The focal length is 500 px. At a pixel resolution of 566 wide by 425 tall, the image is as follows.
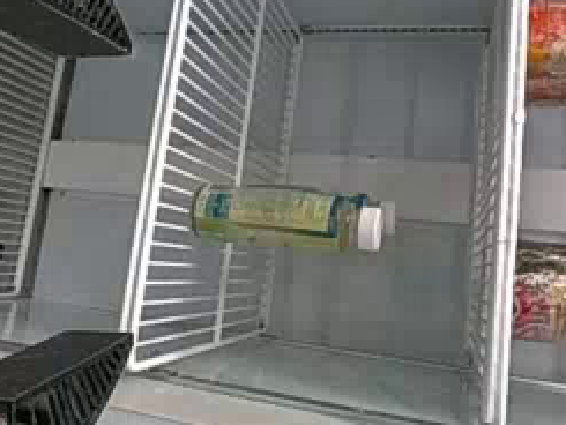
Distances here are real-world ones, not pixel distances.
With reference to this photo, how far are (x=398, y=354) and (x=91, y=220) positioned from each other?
0.553 metres

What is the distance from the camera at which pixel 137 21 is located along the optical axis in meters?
0.814

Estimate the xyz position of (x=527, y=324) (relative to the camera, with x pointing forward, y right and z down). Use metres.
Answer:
(0.380, 0.189, 0.087)

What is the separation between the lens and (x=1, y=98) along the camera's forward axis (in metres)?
0.830

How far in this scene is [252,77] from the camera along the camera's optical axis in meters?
0.598

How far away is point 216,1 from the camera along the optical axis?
0.556 meters

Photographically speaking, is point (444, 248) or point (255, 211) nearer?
point (255, 211)

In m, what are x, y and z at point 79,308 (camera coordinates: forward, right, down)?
(0.809, -0.317, 0.149)

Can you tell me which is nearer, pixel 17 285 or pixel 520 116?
pixel 520 116

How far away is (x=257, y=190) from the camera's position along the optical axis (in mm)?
488

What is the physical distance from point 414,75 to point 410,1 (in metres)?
0.120

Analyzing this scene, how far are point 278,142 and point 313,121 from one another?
2.52 inches

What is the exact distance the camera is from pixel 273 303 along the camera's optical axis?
2.443 ft

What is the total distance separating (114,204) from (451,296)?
1.859 feet

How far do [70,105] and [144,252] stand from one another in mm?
632

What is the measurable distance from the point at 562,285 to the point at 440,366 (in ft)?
0.943

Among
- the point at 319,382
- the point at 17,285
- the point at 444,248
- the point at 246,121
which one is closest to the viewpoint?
the point at 319,382

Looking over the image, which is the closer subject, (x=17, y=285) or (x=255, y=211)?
(x=255, y=211)

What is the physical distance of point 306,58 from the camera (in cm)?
77.0

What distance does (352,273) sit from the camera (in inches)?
28.23

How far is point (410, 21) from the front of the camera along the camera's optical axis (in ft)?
2.249

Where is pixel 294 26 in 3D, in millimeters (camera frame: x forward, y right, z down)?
(736, 18, -278)

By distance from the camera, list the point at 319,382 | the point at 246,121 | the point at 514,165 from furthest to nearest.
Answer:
1. the point at 246,121
2. the point at 319,382
3. the point at 514,165
